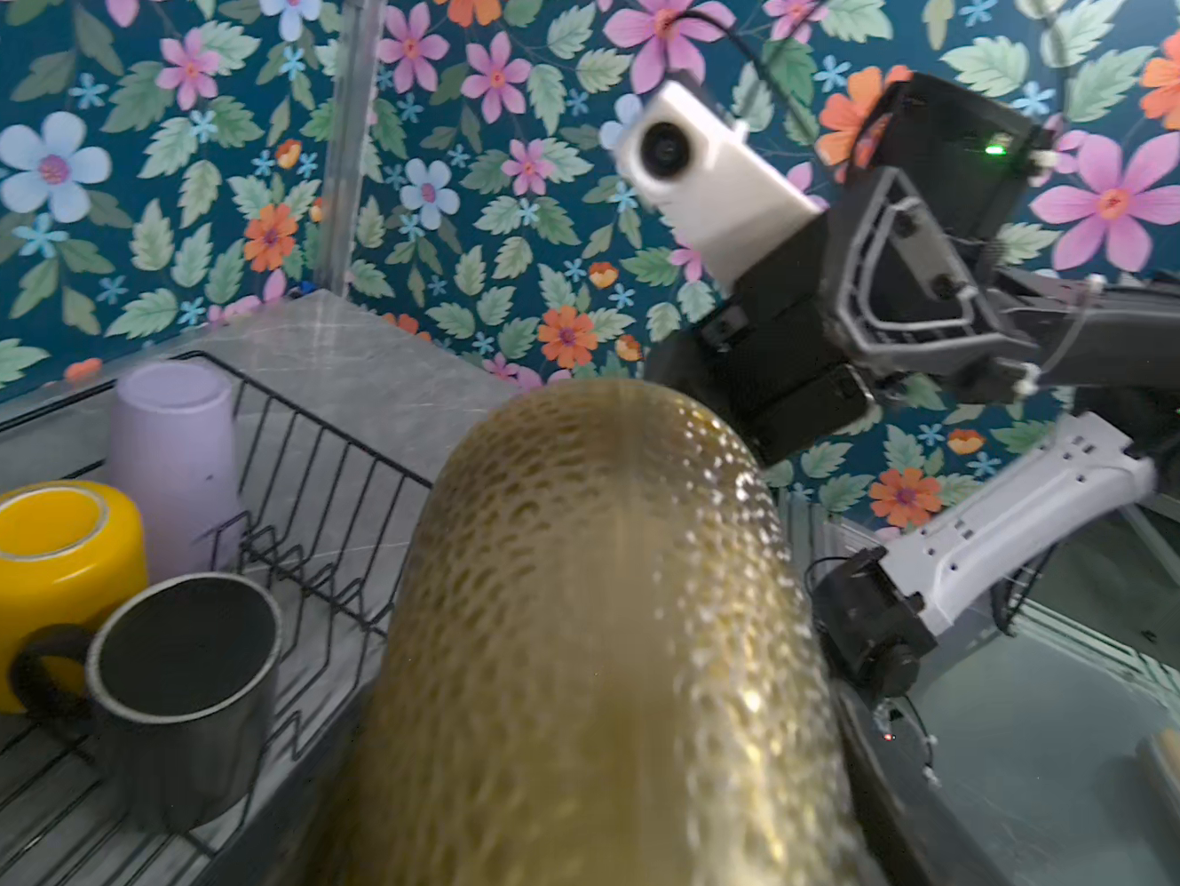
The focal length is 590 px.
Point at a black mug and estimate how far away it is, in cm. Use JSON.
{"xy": [185, 650], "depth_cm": 29.3}
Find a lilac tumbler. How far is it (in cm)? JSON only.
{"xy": [173, 425], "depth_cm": 37.0}
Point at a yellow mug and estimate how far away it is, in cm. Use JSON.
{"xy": [43, 558], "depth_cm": 30.1}
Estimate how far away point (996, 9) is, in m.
0.58
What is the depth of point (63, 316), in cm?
56.4
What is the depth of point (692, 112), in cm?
22.6
